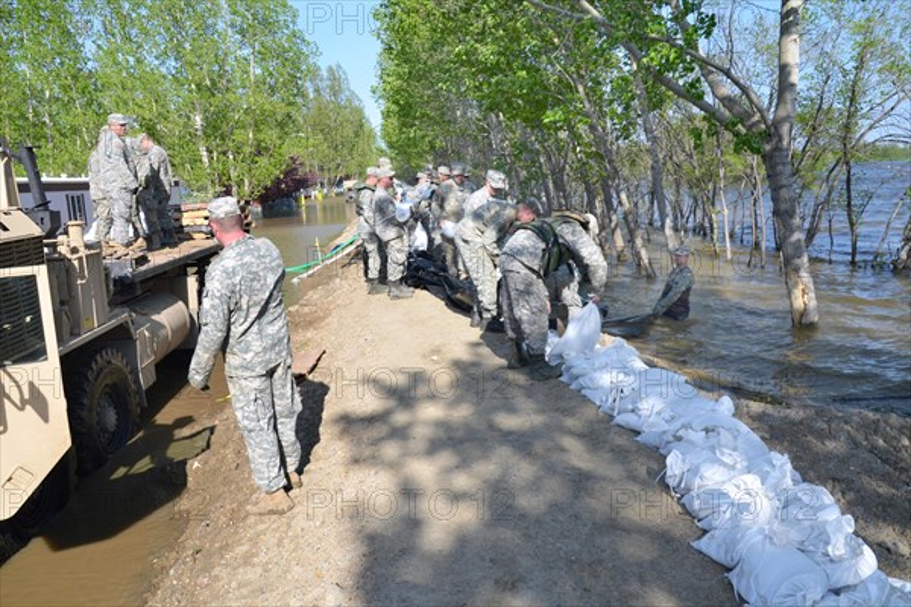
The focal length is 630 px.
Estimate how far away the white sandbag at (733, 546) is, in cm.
317.7
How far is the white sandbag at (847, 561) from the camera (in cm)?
288.1
